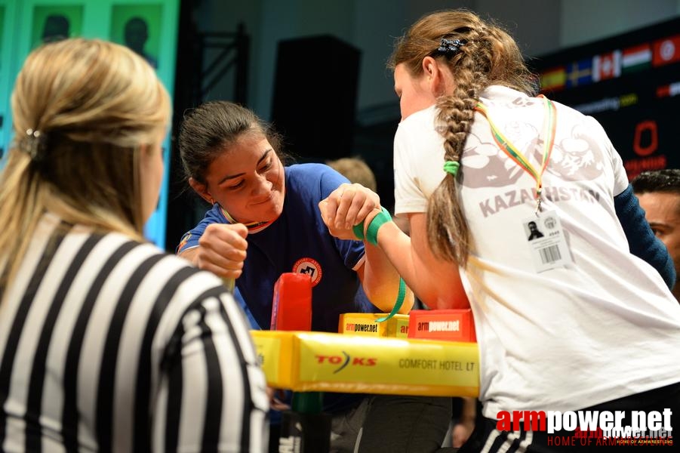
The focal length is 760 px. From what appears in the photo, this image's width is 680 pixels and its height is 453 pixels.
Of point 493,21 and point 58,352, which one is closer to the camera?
point 58,352

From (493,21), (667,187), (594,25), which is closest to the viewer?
(493,21)

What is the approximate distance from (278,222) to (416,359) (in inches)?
39.7

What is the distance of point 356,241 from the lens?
2.12m

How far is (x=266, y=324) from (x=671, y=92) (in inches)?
115

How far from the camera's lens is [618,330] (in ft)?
4.24

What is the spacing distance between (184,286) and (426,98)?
33.7 inches

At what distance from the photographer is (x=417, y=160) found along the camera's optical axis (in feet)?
4.81

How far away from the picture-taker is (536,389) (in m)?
1.26

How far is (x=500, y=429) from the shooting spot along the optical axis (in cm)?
128

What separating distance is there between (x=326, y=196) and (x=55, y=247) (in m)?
1.24

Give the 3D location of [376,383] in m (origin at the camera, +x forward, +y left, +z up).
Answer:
(1.24, -0.06, -0.26)

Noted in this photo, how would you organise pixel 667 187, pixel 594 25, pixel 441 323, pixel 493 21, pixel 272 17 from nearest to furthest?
pixel 441 323, pixel 493 21, pixel 667 187, pixel 594 25, pixel 272 17

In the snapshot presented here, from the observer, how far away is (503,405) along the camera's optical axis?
1.28 m

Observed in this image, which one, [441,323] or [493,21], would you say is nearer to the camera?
[441,323]

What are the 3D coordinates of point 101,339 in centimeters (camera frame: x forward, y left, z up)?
(93, 29, -14)

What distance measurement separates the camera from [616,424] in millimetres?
1255

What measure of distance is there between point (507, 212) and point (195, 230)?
1.10m

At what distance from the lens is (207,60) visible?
6633mm

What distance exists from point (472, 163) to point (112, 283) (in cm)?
72

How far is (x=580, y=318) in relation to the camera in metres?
1.28

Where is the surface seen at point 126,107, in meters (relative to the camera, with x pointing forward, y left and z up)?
(1.03, 0.29, 0.16)

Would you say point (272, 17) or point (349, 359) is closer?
point (349, 359)
